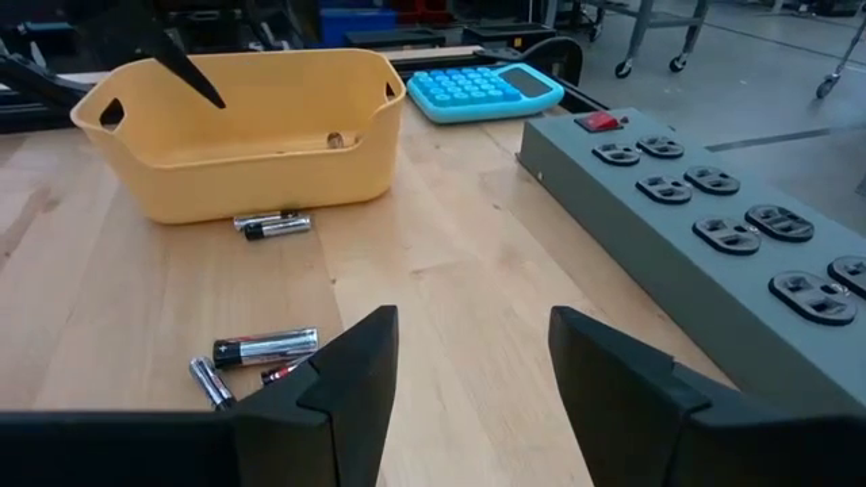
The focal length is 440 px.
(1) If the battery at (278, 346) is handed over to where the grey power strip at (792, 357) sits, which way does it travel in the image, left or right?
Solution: Right
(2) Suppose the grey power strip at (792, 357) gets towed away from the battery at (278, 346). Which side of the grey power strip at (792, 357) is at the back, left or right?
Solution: Left
